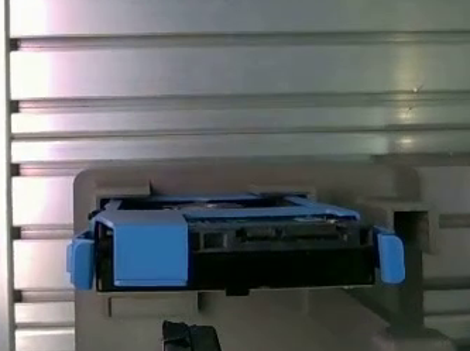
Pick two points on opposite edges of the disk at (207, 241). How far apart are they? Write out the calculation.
Real size ≈ 11.4 cm
Edge pixels: (72, 240), (403, 243)
Size in the image = sqrt((403 - 72)^2 + (243 - 240)^2) = 331 px
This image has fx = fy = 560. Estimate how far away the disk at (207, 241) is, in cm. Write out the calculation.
Distance from the camera = focal length * real size / size in the image = 560 * 11.4 / 331 = 19.3 cm
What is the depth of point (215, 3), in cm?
35.8
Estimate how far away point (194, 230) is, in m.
0.199
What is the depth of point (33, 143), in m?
0.354
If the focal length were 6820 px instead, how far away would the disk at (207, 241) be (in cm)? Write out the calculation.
Distance from the camera = focal length * real size / size in the image = 6820 * 11.4 / 331 = 234.9 cm
